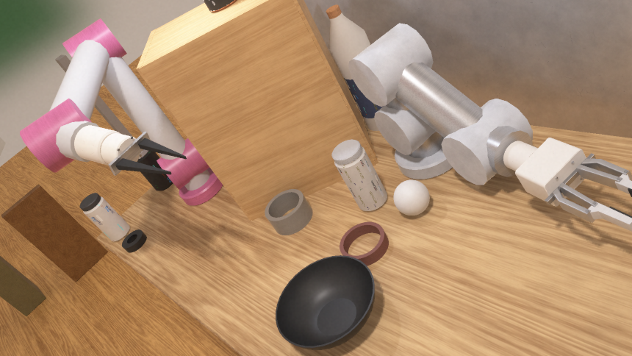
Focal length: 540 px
**Question:** Depth reading at the bowl at pixel 325,303, in m?
**Answer:** 0.974m

**Question:** Between the jar at pixel 359,175 and the spot at pixel 190,172, which is further from where the shot was taken?
**Answer:** The spot at pixel 190,172

**Question:** Which one's further back, the spot at pixel 274,45 or the spot at pixel 136,84?
**Answer:** The spot at pixel 136,84

**Question:** How far does the camera sit from the spot at pixel 269,215, in m?
**Answer:** 1.171m

**Question:** Let me check the distance from the bowl at pixel 325,303 to the spot at pixel 136,84. In m, please.
**Answer:** 0.720m

**Question:** How far is the spot at pixel 261,85 from where the picture was taken, in m?
**Answer:** 1.073m

**Question:** I want to know how far the spot at pixel 220,139 is from the camera. In m, please.
**Answer:** 1.134m

